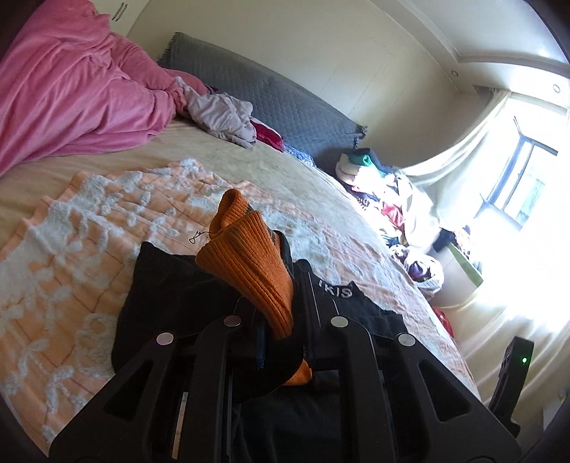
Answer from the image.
What's the difference between how far the surface at [330, 158] is and how far the surface at [460, 271] is from the camera? -> About 0.62 meters
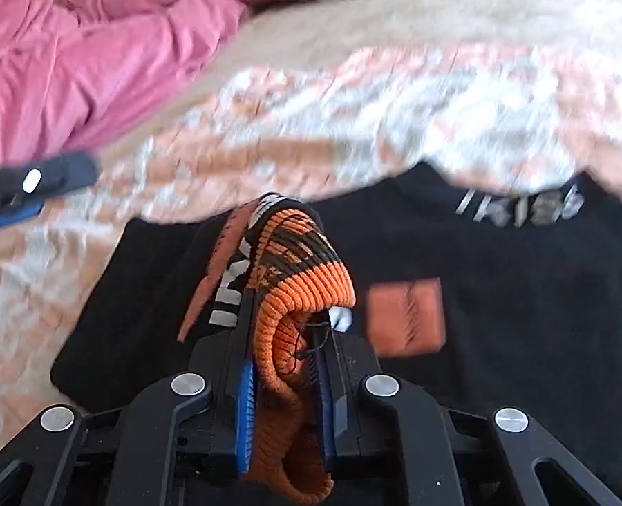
What's the difference between how far the surface at [569, 34] is and how far the surface at [594, 79] is from the camera? -> About 0.11 meters
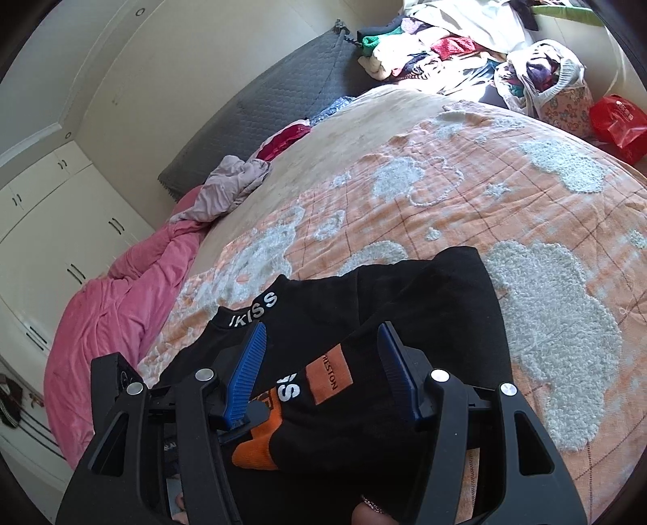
What's the difference between how far the surface at [313, 97] is and how far the surface at [235, 316] is from the camera? -> About 1.20 meters
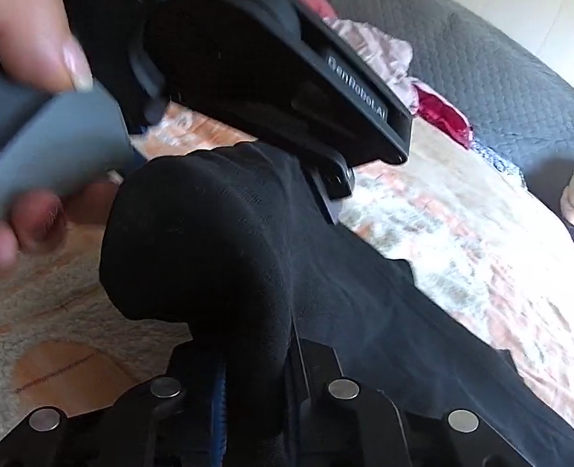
What's the difference between how far the surface at [398, 215] is and how far the surface at [4, 412] is from the camera? -> About 0.34 meters
